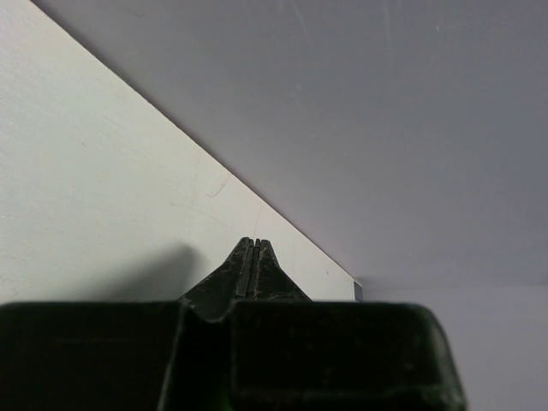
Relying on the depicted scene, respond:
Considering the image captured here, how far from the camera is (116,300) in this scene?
0.373 feet

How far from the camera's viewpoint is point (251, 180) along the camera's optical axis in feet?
0.715

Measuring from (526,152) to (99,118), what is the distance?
0.205m

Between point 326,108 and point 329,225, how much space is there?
17.4cm

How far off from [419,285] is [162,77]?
671 millimetres

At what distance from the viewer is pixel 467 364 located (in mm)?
630

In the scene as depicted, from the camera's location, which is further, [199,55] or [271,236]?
[271,236]

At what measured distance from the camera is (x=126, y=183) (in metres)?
0.124

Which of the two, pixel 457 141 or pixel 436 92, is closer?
pixel 436 92

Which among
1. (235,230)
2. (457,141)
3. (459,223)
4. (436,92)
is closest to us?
(436,92)

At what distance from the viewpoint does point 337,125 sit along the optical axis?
0.157 meters

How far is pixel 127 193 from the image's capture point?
12.4 centimetres

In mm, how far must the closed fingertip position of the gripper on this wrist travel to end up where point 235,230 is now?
52

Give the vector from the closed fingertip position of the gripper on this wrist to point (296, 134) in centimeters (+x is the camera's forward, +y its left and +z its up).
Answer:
(1.6, -2.0, 5.3)

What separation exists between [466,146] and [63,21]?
0.600 ft

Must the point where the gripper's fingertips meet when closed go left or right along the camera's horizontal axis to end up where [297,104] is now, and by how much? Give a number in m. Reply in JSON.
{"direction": "right", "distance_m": 0.018}

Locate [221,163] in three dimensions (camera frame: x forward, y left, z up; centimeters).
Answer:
(19.7, 2.7, 2.6)

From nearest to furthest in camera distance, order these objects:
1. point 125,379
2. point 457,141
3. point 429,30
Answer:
point 125,379 < point 429,30 < point 457,141

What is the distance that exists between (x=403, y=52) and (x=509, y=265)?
467mm

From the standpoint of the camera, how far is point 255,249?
0.412 ft

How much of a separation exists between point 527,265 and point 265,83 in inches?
19.66

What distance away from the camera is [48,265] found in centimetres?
9.4

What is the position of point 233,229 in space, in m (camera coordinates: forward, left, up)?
(0.198, 0.020, -0.012)

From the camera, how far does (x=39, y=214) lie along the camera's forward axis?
0.093 meters

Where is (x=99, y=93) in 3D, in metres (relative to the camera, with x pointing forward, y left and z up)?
(0.118, 0.059, 0.041)

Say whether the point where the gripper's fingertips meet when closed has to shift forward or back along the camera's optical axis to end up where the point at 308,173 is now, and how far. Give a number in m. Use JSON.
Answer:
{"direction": "forward", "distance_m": 0.058}
